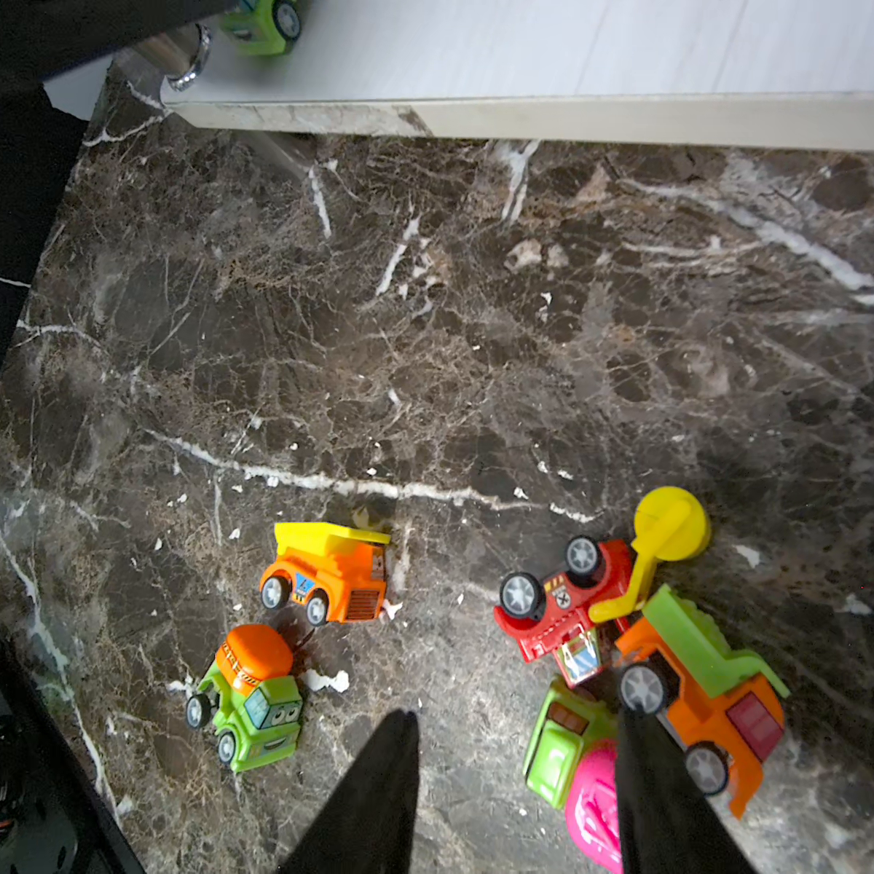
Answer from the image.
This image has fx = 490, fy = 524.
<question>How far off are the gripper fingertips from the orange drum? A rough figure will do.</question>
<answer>17 centimeters</answer>
